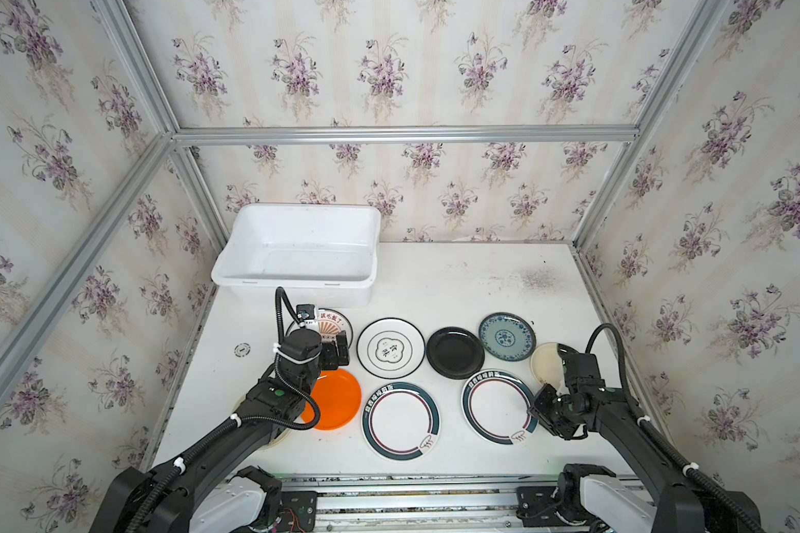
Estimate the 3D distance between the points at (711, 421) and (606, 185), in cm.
66.4
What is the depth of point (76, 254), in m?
0.659
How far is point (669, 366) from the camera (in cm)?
90.5
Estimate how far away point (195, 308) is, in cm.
109.8
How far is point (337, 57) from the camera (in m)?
0.896
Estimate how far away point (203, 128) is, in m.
1.016
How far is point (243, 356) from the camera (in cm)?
96.3
